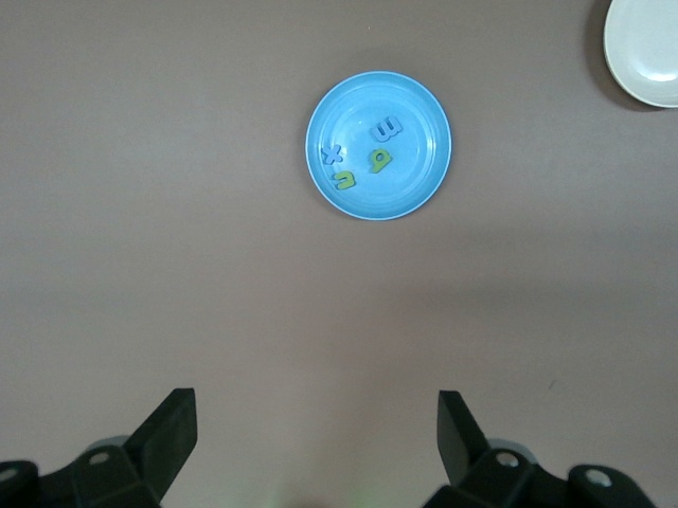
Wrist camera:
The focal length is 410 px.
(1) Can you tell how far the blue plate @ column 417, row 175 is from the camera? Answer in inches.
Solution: 22.9 in
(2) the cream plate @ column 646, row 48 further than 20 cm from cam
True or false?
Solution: True
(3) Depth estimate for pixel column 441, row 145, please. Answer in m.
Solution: 0.566 m
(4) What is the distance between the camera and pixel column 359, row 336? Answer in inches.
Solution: 25.0 in
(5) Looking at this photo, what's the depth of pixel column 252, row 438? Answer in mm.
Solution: 669 mm
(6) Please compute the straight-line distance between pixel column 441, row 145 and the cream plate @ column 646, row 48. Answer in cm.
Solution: 30.2 cm
